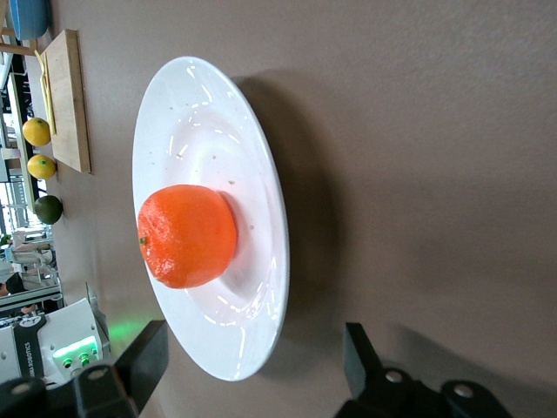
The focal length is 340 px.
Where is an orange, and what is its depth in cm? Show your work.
Location: (186, 228)
Edges: (182, 184), (193, 286)
Size in the image = √((193 - 182)² + (286 - 184)²) = 103 px
Physical size ≈ 7.1 cm
Distance = focal length · physical size / size in the image = 340 · 7.1 / 103 = 23.4 cm
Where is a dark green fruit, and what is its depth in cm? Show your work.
Location: (49, 209)
Edges: (48, 195), (48, 224)
Size in the image = 224 - 195 = 29 px
Physical size ≈ 8.3 cm
Distance = focal length · physical size / size in the image = 340 · 8.3 / 29 = 97.3 cm
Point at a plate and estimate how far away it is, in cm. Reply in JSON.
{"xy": [200, 135], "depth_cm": 26.4}
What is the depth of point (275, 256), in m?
0.18
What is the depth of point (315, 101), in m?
0.18
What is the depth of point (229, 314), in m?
0.26
